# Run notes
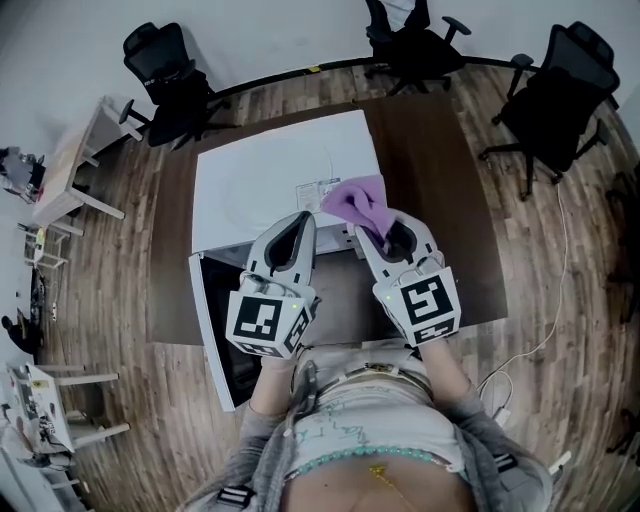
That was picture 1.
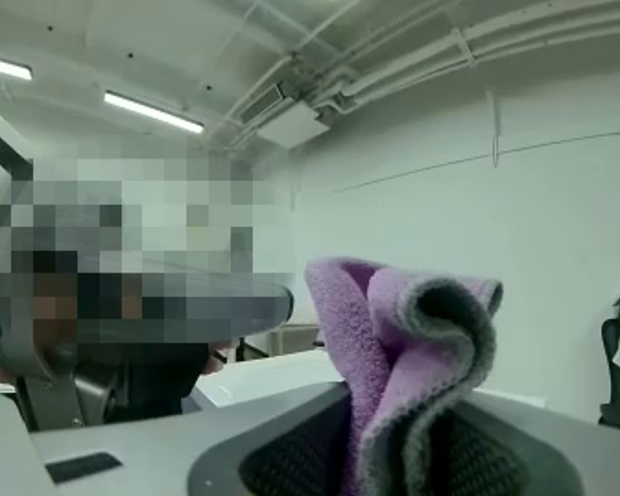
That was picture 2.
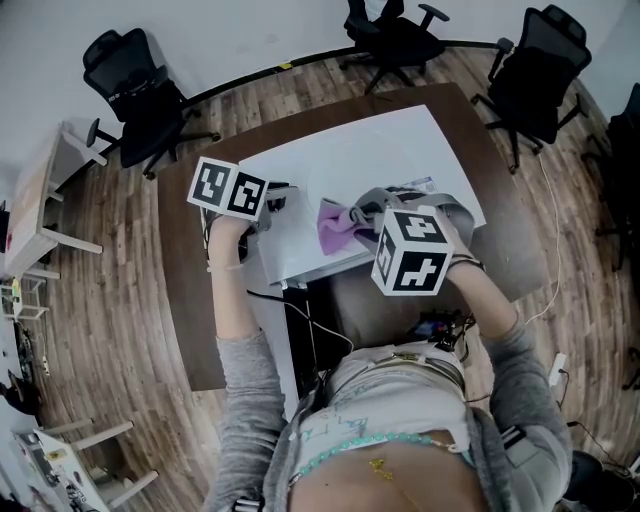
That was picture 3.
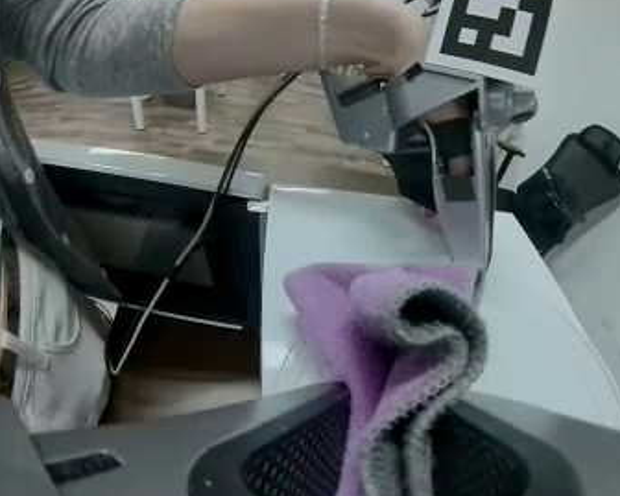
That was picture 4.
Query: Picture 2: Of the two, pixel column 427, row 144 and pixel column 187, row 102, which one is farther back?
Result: Pixel column 187, row 102 is deeper.
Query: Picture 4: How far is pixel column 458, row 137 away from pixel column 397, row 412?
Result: Looks like 0.15 m.
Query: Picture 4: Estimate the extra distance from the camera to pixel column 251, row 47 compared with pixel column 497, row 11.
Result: Roughly 0.08 m.
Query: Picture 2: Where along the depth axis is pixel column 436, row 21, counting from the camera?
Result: Roughly 1.92 m.
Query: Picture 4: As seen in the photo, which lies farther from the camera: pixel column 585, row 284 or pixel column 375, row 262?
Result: Pixel column 585, row 284 sits farther back.
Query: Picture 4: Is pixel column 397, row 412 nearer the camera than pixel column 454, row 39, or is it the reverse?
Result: Pixel column 397, row 412 is closer to the camera.
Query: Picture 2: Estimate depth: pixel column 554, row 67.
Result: Close to 1.30 m.
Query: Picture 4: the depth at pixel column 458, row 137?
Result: Close to 0.14 m.
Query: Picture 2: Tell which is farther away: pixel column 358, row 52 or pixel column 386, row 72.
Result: Farther: pixel column 358, row 52
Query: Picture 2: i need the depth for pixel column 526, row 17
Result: That's 1.01 m.
